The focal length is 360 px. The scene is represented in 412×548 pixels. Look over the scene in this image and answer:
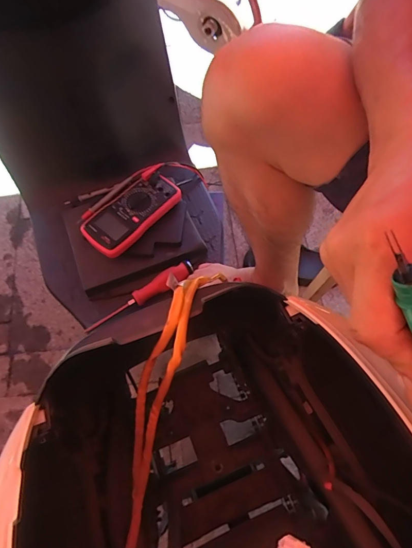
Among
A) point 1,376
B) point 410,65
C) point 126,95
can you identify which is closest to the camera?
point 410,65

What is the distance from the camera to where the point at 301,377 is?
474 millimetres

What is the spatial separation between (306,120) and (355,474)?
0.388 metres

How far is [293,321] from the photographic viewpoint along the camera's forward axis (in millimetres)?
301

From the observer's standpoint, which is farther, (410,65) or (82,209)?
(82,209)

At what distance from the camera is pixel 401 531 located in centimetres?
35.0

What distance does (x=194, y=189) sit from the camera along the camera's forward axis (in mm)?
757

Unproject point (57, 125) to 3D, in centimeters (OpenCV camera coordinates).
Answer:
(-28.3, -28.3, 69.4)

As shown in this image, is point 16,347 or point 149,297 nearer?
point 149,297

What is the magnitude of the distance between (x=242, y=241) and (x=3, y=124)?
59.7 cm

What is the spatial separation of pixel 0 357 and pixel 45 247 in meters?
0.359

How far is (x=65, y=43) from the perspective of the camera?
1.757ft

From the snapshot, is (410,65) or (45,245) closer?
(410,65)

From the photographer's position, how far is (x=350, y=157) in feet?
1.041

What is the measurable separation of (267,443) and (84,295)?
399 mm

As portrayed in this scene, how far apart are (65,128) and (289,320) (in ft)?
2.035

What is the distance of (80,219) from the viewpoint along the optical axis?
662mm

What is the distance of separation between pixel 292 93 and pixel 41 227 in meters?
0.590

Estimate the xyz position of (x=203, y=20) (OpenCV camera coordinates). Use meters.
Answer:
(-0.007, -0.649, 0.927)

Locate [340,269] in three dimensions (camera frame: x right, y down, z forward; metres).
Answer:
(0.065, -0.002, 0.176)

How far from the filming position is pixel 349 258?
0.166 metres

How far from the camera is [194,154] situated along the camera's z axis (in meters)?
1.078

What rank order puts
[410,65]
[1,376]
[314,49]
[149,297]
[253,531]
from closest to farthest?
1. [410,65]
2. [314,49]
3. [253,531]
4. [149,297]
5. [1,376]
